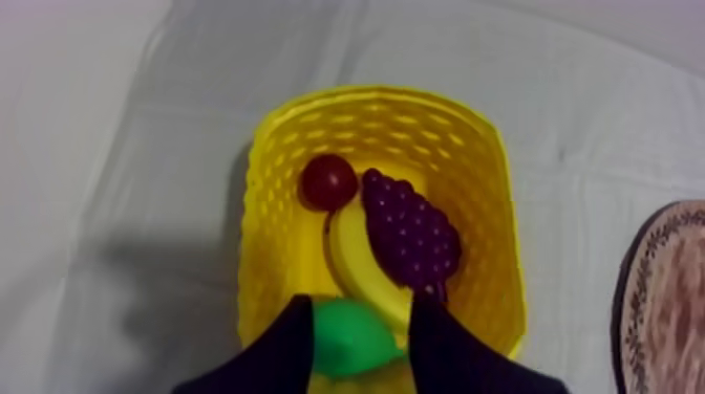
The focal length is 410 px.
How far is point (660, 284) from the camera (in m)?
0.359
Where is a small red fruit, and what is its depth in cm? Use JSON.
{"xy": [328, 180], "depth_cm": 36.0}
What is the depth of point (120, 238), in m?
0.389
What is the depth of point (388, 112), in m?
0.344
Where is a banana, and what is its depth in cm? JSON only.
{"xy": [355, 262], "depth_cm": 34.0}
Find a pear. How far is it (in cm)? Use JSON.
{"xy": [351, 338], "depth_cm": 29.5}
